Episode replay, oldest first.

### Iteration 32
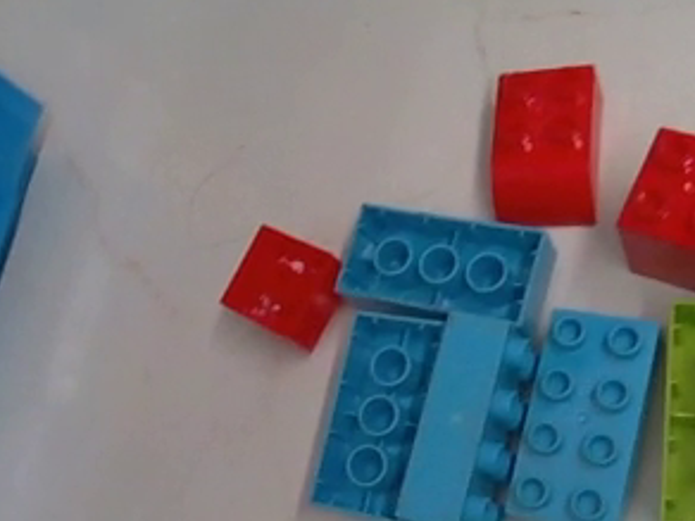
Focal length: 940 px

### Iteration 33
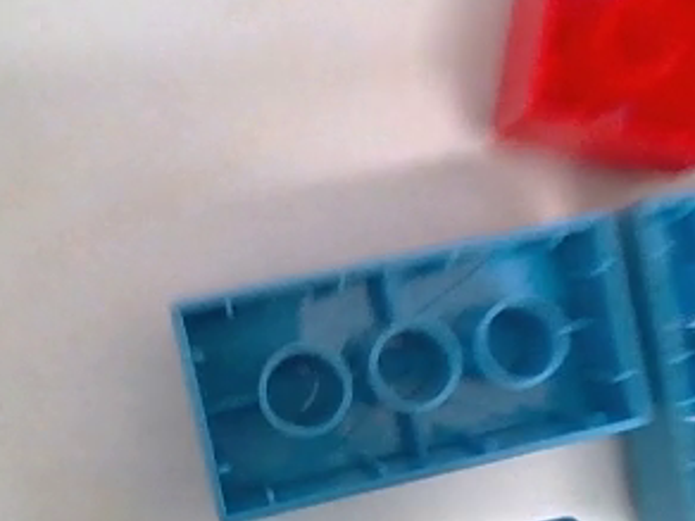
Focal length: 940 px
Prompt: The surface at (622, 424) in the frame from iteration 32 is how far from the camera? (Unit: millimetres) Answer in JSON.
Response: {"result_mm": 260}


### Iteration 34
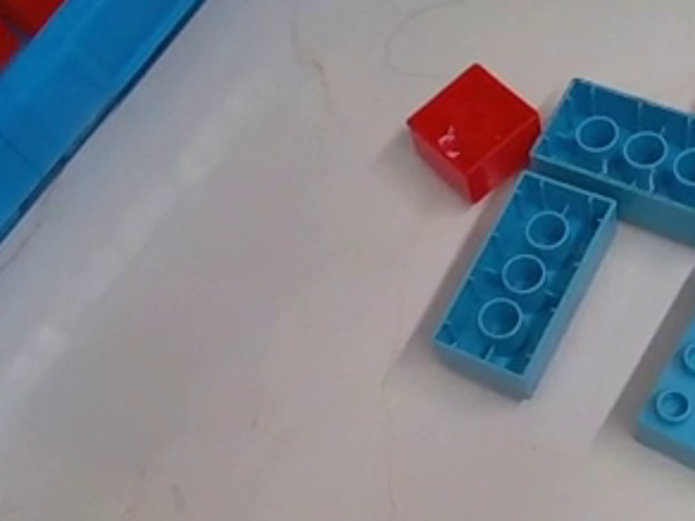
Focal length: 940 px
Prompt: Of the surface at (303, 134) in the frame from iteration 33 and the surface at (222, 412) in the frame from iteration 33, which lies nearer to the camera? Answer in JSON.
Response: {"result": "surface at (222, 412) in the frame from iteration 33"}

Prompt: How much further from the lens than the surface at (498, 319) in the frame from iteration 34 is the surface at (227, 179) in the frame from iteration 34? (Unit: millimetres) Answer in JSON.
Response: {"result_mm": 72}


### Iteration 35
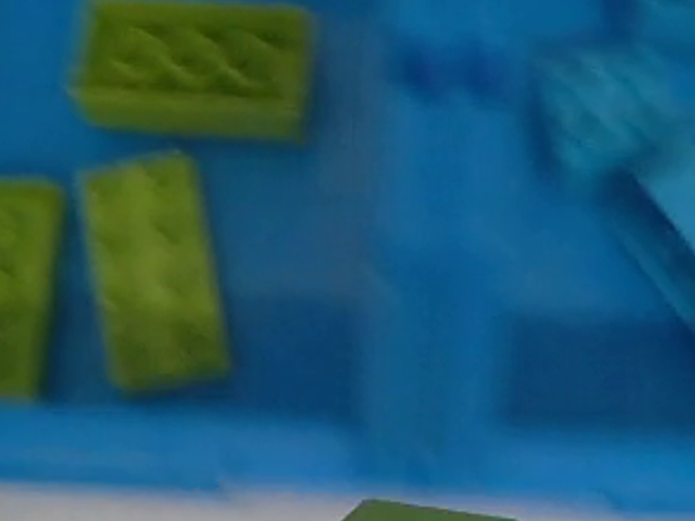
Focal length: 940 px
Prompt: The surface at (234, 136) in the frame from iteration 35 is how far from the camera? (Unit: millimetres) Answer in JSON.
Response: {"result_mm": 272}


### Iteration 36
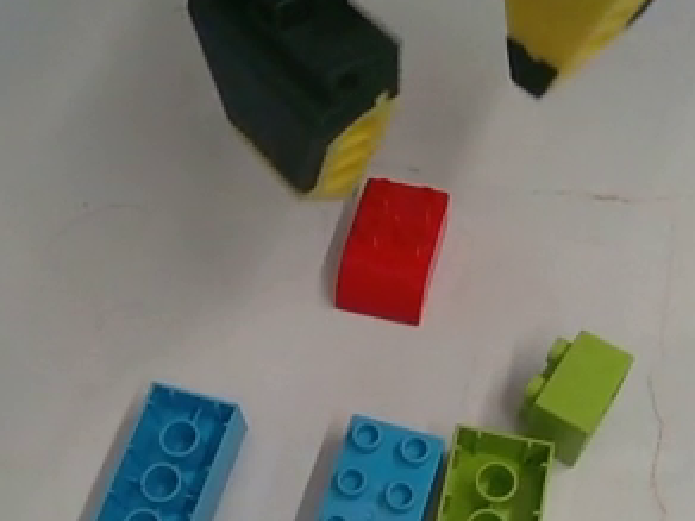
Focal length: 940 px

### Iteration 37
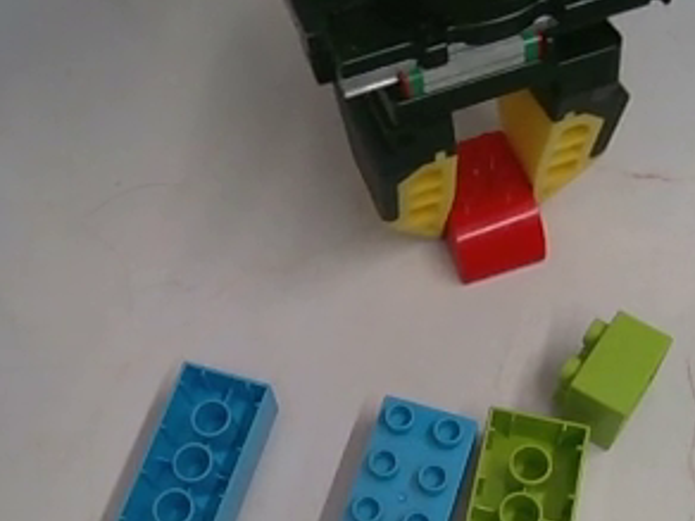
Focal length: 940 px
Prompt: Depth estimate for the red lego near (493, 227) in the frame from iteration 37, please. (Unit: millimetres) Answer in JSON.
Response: {"result_mm": 330}

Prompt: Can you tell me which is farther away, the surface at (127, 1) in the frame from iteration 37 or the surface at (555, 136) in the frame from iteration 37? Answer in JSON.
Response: {"result": "surface at (127, 1) in the frame from iteration 37"}

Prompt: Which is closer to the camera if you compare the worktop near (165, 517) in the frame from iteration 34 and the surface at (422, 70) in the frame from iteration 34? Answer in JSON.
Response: {"result": "worktop near (165, 517) in the frame from iteration 34"}

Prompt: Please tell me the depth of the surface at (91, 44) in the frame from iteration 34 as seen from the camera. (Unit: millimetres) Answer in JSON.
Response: {"result_mm": 346}

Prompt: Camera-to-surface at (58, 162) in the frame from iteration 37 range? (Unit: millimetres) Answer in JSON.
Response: {"result_mm": 387}

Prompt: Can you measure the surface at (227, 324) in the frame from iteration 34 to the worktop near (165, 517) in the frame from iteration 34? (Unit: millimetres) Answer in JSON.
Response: {"result_mm": 70}

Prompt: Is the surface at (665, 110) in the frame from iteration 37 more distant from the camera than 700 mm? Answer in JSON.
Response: {"result": false}

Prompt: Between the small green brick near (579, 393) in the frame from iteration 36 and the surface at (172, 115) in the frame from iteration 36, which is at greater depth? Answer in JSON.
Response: {"result": "surface at (172, 115) in the frame from iteration 36"}

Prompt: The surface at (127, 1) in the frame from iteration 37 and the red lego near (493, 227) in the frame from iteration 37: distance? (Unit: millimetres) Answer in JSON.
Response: {"result_mm": 209}

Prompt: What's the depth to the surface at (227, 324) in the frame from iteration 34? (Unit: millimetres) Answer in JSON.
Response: {"result_mm": 329}

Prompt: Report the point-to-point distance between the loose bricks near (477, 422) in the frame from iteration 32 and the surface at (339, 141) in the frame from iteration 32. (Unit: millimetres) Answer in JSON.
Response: {"result_mm": 134}

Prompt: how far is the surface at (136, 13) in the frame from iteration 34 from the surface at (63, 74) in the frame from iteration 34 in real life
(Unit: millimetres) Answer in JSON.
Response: {"result_mm": 38}

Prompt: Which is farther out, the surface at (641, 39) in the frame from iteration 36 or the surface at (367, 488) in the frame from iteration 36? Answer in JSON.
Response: {"result": "surface at (641, 39) in the frame from iteration 36"}

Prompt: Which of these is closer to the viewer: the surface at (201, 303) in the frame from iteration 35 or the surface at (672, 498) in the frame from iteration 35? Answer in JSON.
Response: {"result": "surface at (672, 498) in the frame from iteration 35"}

